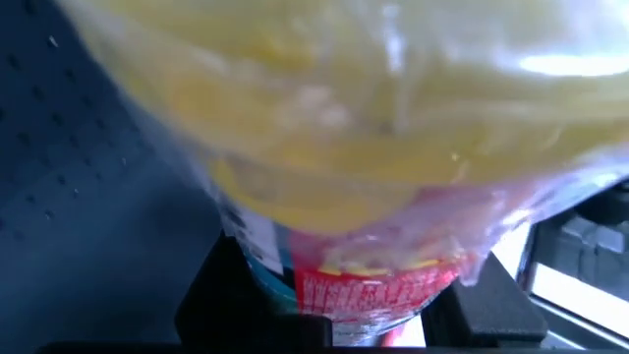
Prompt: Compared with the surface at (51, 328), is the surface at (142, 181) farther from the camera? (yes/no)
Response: yes

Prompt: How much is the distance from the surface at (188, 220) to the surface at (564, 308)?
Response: around 45.9 cm

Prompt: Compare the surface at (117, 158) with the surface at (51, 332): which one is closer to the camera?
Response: the surface at (51, 332)

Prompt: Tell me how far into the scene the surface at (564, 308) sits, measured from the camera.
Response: around 39.5 cm

